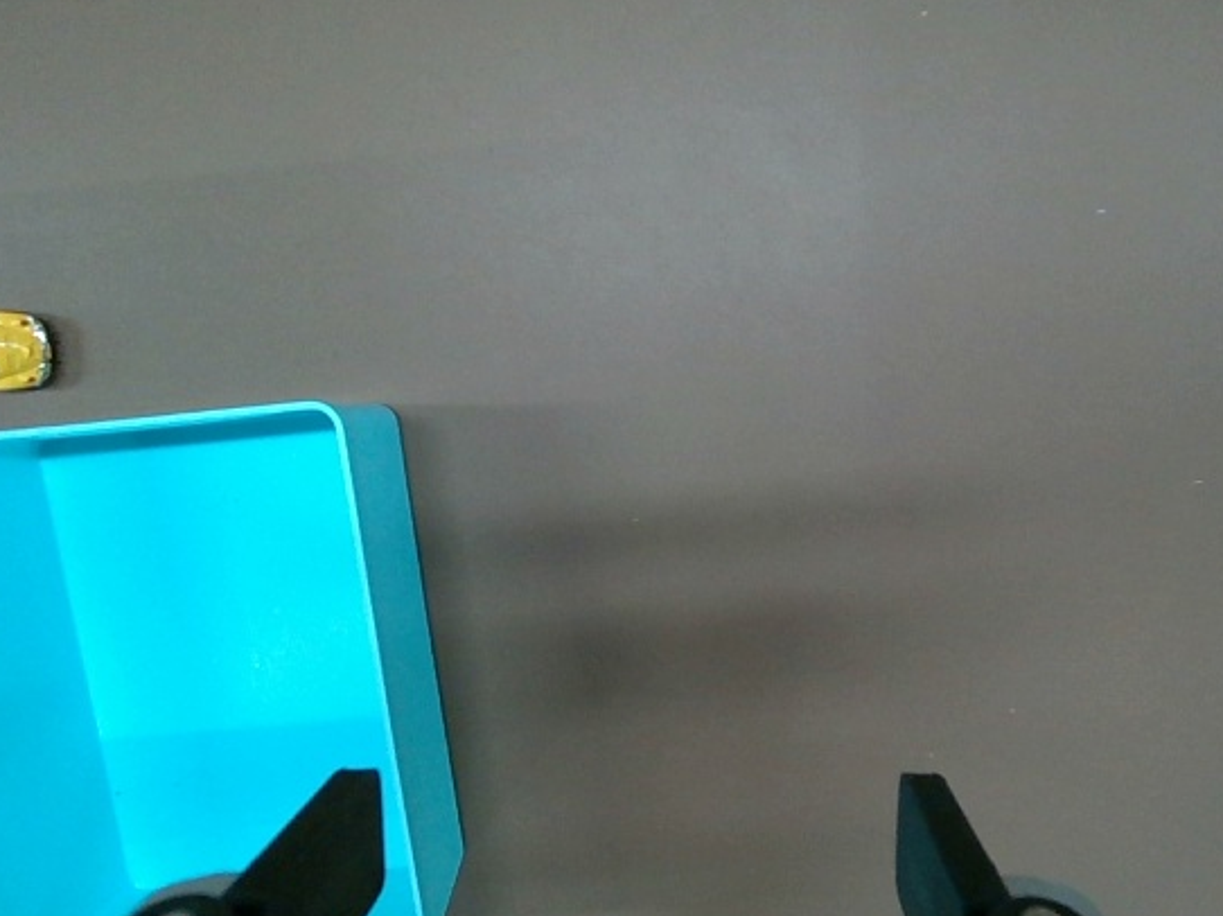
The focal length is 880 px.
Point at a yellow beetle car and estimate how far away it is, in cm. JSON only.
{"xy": [7, 339], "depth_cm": 49.3}
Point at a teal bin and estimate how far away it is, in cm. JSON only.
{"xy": [199, 628], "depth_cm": 54.2}
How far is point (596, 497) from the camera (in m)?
0.530
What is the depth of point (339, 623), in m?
0.541
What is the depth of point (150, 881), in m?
0.568
